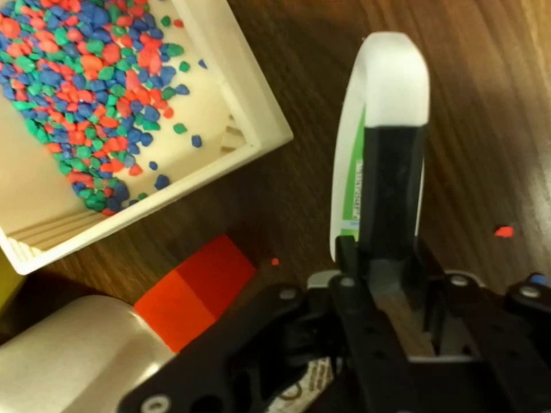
| the red block at (194, 292) distance from lens (inches) | 7.3 |
| closer to camera (the spot at (104, 167) vs the spot at (488, 354)) | spot at (488, 354) |
| distance from camera to the spot at (364, 324) (inches) | 3.8 |
| the spot at (135, 29) z-depth (inches) | 8.2 |
| real distance the spot at (433, 100) to the red block at (194, 292) (inches) | 5.6 |
